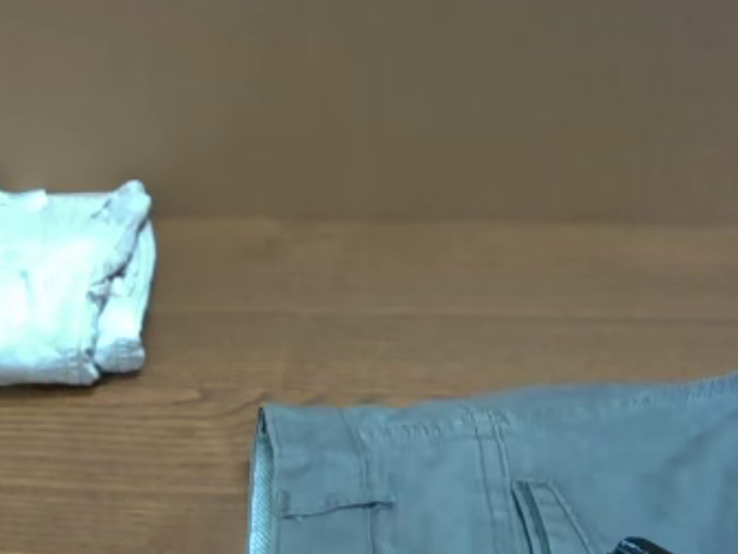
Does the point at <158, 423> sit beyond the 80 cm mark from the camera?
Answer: No.
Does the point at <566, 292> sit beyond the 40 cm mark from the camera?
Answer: Yes.
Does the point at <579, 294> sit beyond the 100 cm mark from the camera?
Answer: No.
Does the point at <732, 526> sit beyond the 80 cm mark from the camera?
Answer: No.
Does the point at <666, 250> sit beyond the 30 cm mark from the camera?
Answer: Yes.
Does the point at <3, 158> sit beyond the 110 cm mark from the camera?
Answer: No.
